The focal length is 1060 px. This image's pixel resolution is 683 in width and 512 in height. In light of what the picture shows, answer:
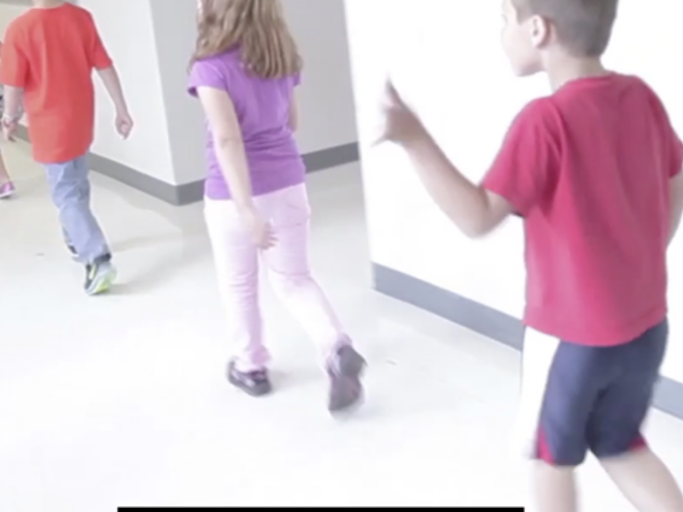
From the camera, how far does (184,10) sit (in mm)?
4847

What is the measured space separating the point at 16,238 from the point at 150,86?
944 millimetres

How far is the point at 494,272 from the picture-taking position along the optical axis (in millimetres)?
3124

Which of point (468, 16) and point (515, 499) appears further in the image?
point (468, 16)

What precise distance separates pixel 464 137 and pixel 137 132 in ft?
8.50

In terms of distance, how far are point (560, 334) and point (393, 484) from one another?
90 centimetres

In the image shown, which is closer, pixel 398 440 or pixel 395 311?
pixel 398 440

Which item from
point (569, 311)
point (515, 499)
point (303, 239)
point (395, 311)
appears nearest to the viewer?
point (569, 311)

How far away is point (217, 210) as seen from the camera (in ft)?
8.87

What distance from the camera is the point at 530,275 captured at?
173 cm

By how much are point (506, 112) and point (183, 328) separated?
1310mm

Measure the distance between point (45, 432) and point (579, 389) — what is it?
1.69m

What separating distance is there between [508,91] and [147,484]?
140 cm

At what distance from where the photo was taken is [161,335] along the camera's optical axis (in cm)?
346

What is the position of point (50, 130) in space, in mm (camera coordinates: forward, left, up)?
(3661, 1011, 435)

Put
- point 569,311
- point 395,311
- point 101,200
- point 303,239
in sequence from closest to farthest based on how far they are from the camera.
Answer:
1. point 569,311
2. point 303,239
3. point 395,311
4. point 101,200

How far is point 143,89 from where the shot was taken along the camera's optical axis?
506 cm

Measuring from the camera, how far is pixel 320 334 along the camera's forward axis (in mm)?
2758

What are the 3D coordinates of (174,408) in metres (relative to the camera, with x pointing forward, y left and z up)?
(2.94, 0.46, -0.42)

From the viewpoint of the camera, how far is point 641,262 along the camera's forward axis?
64.9 inches

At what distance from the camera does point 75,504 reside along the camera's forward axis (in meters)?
2.52

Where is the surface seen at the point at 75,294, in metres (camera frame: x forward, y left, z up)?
(3.90, 0.98, -0.14)
